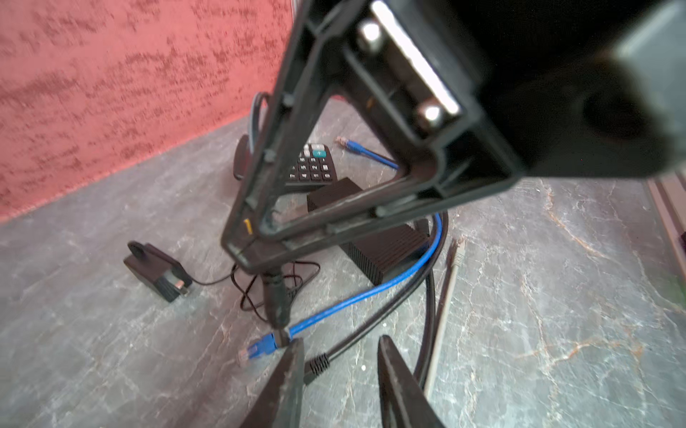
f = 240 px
Along the viewing direction, how far away is pixel (218,154)? 0.440 m
Order pixel (333,398) and pixel (79,137) by distance to the camera: which is closest? pixel (333,398)
Range to pixel (193,195)? 0.354 m
I want to know how far pixel (333,398) is from pixel (442,396). 0.080 m
From the camera, how far is pixel (291,241)? 0.077 m
From the camera, how far is pixel (442,396)? 0.178 m
how far is pixel (79,137) from pixel (218,154) in real life 0.196 m
Depth estimate for pixel (559,365), please. 0.191 m
